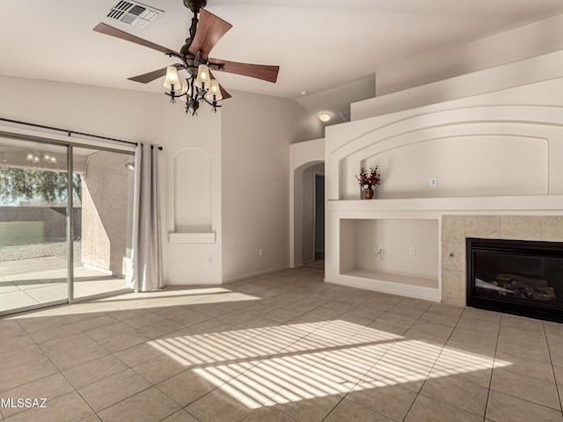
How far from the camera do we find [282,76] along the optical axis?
16.7ft

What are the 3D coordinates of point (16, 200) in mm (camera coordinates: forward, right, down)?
(3868, -3431, -140)

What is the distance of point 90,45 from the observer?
3348 mm

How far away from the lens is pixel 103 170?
4.69 meters

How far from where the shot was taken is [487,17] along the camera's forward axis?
3.72 m

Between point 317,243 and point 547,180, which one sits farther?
point 317,243

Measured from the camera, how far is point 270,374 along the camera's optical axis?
2446mm

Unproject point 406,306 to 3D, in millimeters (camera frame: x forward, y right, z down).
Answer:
(4067, 1669, 1286)

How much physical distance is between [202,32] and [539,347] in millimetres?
4059

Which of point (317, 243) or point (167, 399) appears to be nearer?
point (167, 399)

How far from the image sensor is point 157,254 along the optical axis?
5015 millimetres

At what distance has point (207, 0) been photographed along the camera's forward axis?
2848mm

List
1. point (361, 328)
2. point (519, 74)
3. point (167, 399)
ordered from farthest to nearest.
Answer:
1. point (519, 74)
2. point (361, 328)
3. point (167, 399)

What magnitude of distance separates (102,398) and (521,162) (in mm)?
4997

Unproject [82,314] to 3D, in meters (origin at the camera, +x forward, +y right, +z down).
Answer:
(3.84, -2.55, 1.33)

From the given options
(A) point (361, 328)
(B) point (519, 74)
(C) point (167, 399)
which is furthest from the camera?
(B) point (519, 74)

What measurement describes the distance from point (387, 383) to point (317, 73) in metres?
4.50

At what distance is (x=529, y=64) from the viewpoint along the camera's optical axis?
387 centimetres

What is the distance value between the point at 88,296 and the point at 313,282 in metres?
3.58

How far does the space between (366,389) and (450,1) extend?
12.8 feet

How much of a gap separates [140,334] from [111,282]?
80.4 inches

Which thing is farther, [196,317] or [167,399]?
[196,317]

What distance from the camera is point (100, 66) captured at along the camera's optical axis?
12.6 ft
